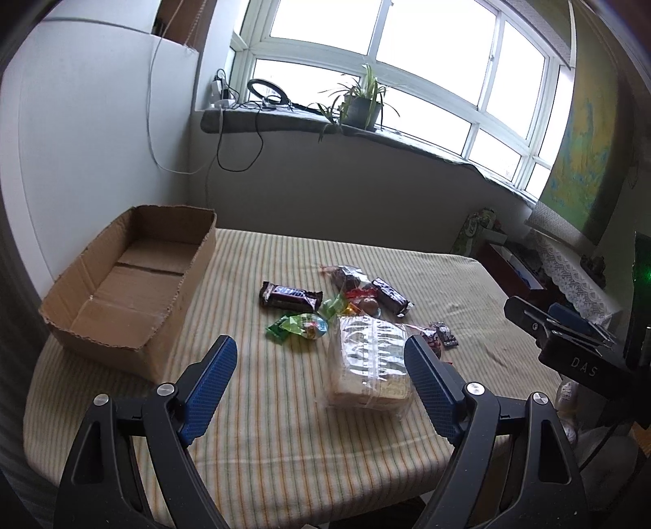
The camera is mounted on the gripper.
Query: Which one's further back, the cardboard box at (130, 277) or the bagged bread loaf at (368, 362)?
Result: The cardboard box
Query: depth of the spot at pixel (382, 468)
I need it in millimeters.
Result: 174 millimeters
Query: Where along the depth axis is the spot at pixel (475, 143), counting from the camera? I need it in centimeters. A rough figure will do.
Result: 142 centimeters
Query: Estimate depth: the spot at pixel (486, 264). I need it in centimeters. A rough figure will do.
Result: 87 centimeters
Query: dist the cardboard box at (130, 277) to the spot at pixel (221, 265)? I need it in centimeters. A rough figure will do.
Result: 14 centimeters
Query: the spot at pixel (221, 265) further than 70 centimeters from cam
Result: No
